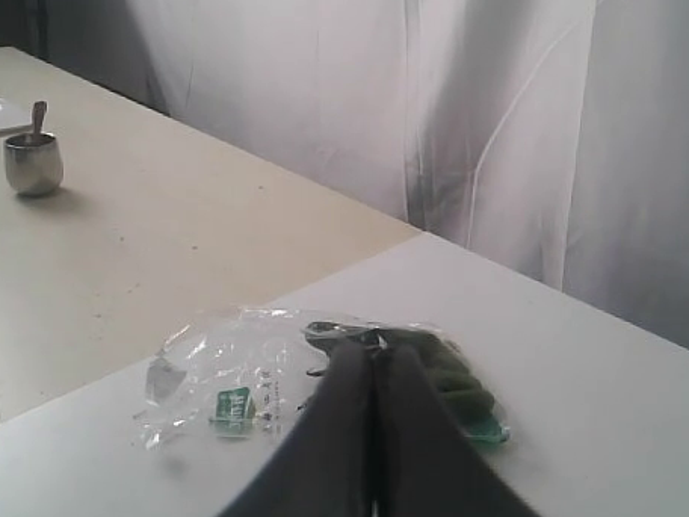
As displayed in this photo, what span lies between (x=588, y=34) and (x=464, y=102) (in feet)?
0.597

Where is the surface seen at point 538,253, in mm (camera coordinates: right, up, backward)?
(236, 7, -899)

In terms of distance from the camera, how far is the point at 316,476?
0.080m

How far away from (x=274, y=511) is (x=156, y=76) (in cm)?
141.5

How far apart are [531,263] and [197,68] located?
0.710 metres

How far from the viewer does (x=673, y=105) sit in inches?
28.66

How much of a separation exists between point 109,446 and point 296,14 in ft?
2.392

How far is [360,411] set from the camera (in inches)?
3.73

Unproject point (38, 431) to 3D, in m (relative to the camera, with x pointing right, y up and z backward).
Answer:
(-0.214, -0.120, -0.542)

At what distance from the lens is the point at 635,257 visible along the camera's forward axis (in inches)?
32.01

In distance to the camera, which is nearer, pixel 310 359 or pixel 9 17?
pixel 310 359

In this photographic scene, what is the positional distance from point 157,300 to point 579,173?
1.549 feet

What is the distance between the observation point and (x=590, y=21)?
29.77 inches

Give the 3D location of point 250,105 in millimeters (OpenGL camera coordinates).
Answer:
(-157, 254, -1220)

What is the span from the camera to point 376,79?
993 millimetres

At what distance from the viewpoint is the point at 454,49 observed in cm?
88.3

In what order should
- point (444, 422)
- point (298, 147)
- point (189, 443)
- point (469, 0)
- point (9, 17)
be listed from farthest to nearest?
point (9, 17) → point (298, 147) → point (469, 0) → point (189, 443) → point (444, 422)

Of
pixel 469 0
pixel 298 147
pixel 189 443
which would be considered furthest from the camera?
pixel 298 147

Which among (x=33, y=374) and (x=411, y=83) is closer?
(x=33, y=374)

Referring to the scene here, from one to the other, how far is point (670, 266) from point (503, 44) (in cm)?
30.6

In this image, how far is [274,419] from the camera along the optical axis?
54.5cm

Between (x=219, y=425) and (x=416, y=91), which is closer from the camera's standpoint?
(x=219, y=425)

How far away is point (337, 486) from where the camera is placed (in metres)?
0.079
